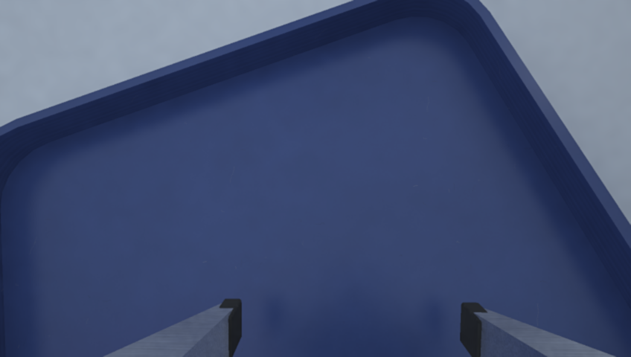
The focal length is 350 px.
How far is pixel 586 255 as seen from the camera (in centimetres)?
15.2

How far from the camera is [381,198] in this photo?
0.169 metres

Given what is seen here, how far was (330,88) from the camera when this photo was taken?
0.190m

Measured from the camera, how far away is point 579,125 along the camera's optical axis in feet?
0.570

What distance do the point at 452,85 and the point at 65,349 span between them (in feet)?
0.753

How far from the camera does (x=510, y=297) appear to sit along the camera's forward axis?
0.150 metres

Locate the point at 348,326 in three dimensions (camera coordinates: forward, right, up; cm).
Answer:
(15.3, 1.5, -6.5)

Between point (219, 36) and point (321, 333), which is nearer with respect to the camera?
point (321, 333)

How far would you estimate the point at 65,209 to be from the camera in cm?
18.3

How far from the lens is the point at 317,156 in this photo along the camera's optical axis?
17.9 centimetres

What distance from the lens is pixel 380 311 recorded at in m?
0.153

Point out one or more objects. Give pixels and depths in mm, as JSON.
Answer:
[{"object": "tray", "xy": [312, 197], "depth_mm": 172}]

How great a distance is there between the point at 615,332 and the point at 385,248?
97 millimetres

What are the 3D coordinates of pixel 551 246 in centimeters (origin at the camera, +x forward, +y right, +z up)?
(15.5, 10.5, -3.0)

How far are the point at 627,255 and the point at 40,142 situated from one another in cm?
28.7

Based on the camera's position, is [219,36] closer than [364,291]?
No

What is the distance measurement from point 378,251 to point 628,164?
12.7 centimetres

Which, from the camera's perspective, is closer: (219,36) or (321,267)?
(321,267)
